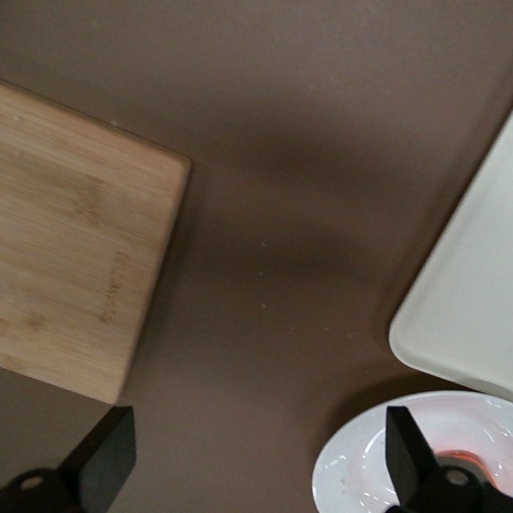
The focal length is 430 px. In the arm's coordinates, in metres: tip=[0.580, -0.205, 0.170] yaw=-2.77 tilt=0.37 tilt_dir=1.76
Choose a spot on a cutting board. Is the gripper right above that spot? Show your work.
Cutting board: at (56, 205)
Where the gripper would land: (289, 234)
Offset right in the picture ≈ -0.167 m
Offset up in the picture ≈ 0.029 m
Picture right, in the arm's axes = (cos(yaw), sin(yaw)) = (cos(-2.77), sin(-2.77)) = (-0.932, -0.363)
Picture up, in the arm's axes = (-sin(yaw), cos(yaw)) = (0.363, -0.932)
Move = offset right · picture right + offset up · picture up = -0.167 · (-0.932, -0.363) + 0.029 · (0.363, -0.932) = (0.166, 0.034) m
New position = tip + move = (0.580, -0.205) + (0.166, 0.034) = (0.746, -0.171) m
Distance to move = √(0.166² + 0.034²) = 0.169 m
Lined up (within 0.02 m)? 0.169 ≥ 0.02, so no
